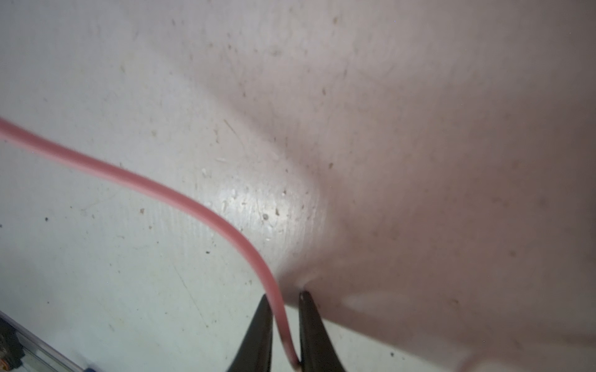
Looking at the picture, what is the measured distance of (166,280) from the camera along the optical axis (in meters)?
0.127

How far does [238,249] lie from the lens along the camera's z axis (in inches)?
3.83

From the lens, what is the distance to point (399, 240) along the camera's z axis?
2.91 inches

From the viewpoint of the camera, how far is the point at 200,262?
112 mm

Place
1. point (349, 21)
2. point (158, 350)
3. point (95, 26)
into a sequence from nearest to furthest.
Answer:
1. point (349, 21)
2. point (95, 26)
3. point (158, 350)

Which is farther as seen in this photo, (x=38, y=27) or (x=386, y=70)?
(x=38, y=27)

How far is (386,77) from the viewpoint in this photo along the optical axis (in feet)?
0.201

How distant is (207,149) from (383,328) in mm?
102

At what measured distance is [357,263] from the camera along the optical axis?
0.082m

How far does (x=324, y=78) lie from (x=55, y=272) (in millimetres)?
258

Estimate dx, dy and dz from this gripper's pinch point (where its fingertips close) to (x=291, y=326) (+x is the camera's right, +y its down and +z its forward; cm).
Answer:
(0.4, 1.5, 0.9)

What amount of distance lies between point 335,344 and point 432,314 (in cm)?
4.5

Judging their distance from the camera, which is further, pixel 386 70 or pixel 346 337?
pixel 346 337

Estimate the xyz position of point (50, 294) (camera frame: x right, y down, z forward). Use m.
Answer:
(-0.222, 0.097, 0.196)

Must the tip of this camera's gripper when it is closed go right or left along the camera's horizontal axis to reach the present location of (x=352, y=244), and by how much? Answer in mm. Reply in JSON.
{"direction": "right", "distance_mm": 27}

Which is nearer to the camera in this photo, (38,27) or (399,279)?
(399,279)

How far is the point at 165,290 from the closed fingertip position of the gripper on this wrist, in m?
0.083

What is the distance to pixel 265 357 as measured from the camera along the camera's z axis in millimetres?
63

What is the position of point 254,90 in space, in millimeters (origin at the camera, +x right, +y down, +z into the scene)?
(-11, -32, 75)

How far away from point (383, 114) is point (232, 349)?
0.470 ft

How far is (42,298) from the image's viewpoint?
206mm

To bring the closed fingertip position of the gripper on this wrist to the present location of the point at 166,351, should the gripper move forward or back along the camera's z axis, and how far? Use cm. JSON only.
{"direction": "forward", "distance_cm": 5.9}

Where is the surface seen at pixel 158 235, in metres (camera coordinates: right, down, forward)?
(-0.071, 0.026, 0.117)

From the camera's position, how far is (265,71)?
0.236ft

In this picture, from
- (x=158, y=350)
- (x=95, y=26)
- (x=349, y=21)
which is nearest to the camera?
(x=349, y=21)

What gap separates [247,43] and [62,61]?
0.102 metres

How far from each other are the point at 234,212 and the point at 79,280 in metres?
0.170
